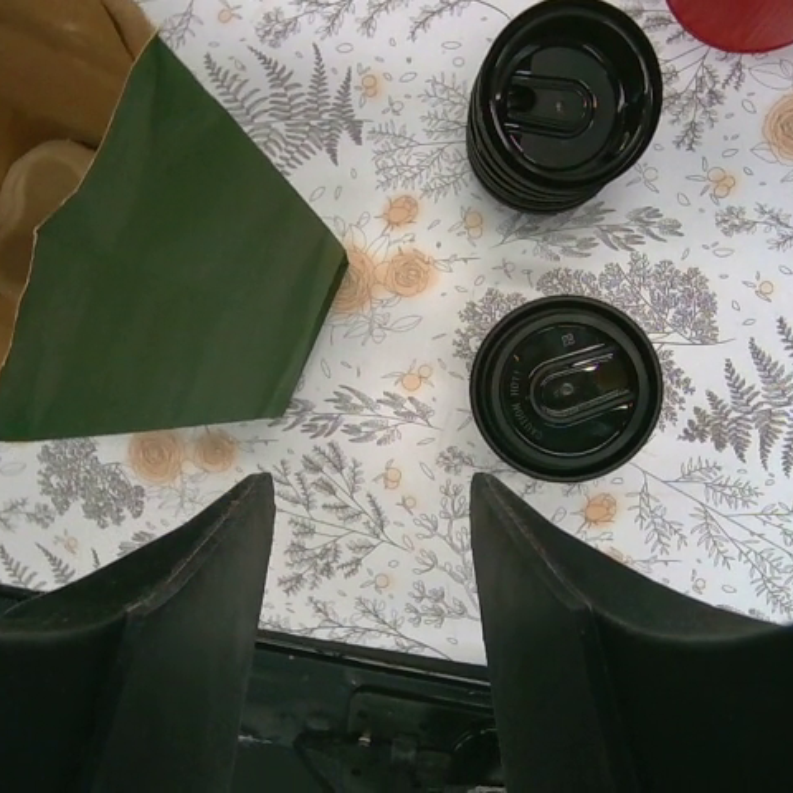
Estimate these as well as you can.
do i go right to grab the red straw cup? Write 1 for yes and 0 for no. 1
how far do the fingers have to go forward to get to the red straw cup
Roughly is fine. 302 mm
